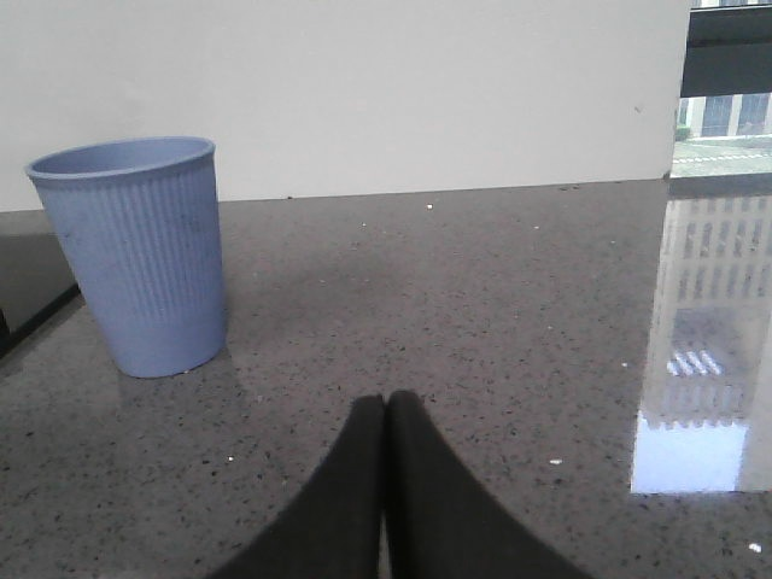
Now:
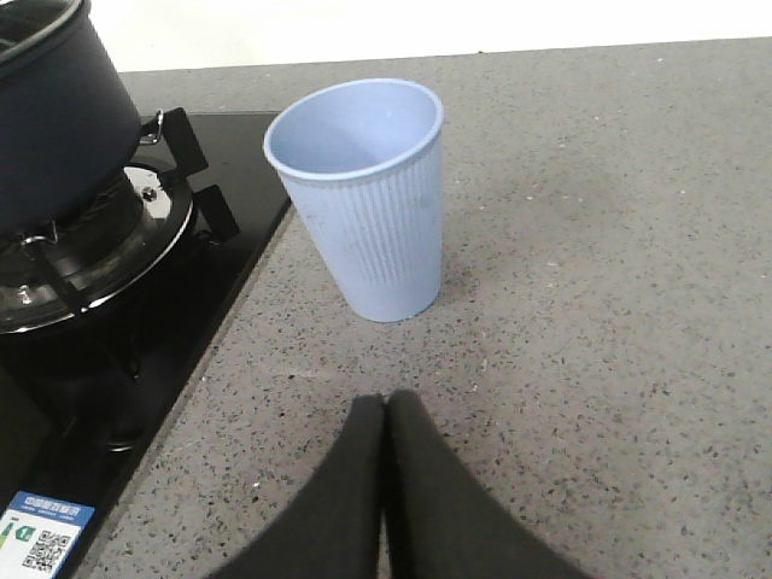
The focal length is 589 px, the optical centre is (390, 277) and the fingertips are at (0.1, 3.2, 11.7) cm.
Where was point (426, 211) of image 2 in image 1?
[197, 236]
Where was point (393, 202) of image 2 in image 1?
[158, 213]
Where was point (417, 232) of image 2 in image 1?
[188, 258]
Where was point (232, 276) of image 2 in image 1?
out of view
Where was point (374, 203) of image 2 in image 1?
[136, 211]
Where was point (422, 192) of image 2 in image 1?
[192, 212]
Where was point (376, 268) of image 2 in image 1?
[142, 297]
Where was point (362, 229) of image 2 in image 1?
[124, 244]
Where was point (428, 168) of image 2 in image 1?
[197, 187]
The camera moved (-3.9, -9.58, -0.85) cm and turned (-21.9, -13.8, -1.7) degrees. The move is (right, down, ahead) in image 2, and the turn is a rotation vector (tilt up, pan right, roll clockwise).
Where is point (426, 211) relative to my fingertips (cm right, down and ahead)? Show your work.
In image 1: (197, 236)
Lens distortion: small
With the camera's turn undone = (197, 236) rotated by (21.9, 13.8, 1.7) degrees = (340, -5)
Shift in y = -5 - 211 = -216 px
Pixels from centre = -5 - 277 = -282 px
Depth = (focal length × move down - pixels from centre × move ahead) / shift = (589 × (-9.58) - (-282) × (-0.85)) / (-216) = (-5642.62 - 239.7) / (-216) = -5882.32 / (-216) = 27.2 cm
Right of the camera = (x - centre x) × depth / focal length = (426 - 390) × 27.2 / 589 = 1.7 cm
Down from the camera = (y - centre y) × depth / focal length = (211 - 277) × 27.2 / 589 = -3.0 cm
Offset = (right, down, depth) - fingertips = (1.7, -3.0, 27.2) - (0.1, 3.2, 11.7) = (1.6, -6.2, 15.5) cm
Would the fingertips close on that exact spot? no
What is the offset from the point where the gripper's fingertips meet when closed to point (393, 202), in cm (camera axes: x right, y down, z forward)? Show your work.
In image 1: (158, 213)
Lens distortion: small
With the camera's turn undone = (158, 213) rotated by (21.9, 13.8, 1.7) degrees = (299, -31)
Shift in y = -31 - 202 = -233 px
Pixels from centre = -31 - 277 = -308 px
Depth = (focal length × move down - pixels from centre × move ahead) / shift = (589 × (-9.58) - (-308) × (-0.85)) / (-233) = (-5642.62 - 261.8) / (-233) = -5904.42 / (-233) = 25.3 cm
Right of the camera = (x - centre x) × depth / focal length = (393 - 390) × 25.3 / 589 = 0.1 cm
Down from the camera = (y - centre y) × depth / focal length = (202 - 277) × 25.3 / 589 = -3.2 cm
Offset = (right, down, depth) - fingertips = (0.1, -3.2, 25.3) - (0.1, 3.2, 11.7) = (0.0, -6.4, 13.6) cm
Would the fingertips close on that exact spot? no
